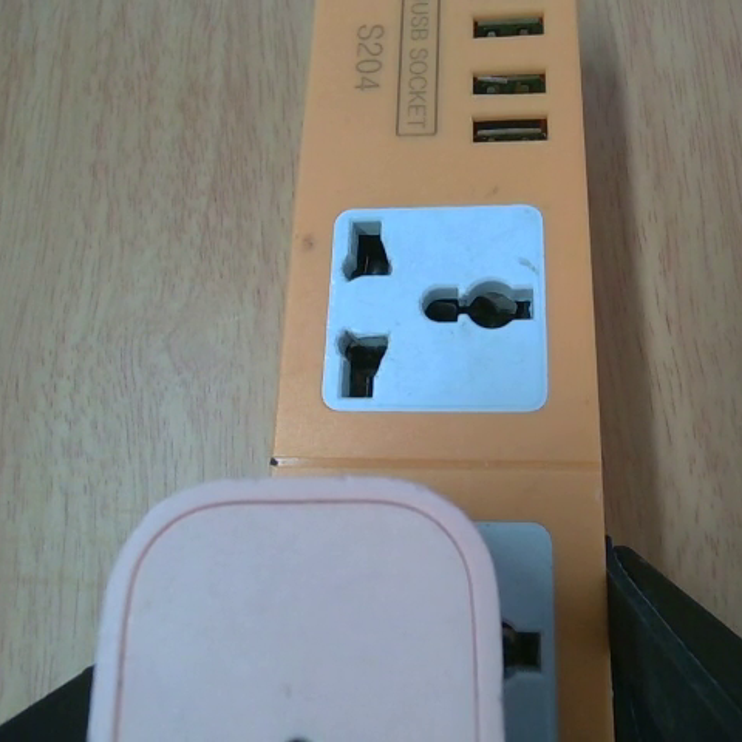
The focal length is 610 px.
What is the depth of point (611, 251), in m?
0.128
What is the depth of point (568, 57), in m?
0.106
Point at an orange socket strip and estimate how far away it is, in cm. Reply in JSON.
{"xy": [447, 104], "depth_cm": 10.4}
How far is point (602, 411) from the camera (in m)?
0.119
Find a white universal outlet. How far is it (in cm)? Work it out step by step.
Pixel: (436, 286)
Endpoints: (330, 308), (544, 308)
Size in pixels = 544 - 330 = 214 px
Real size ≈ 3.3 cm
Distance from the camera = focal length × real size / size in pixels = 610 × 3.3 / 214 = 9.4 cm
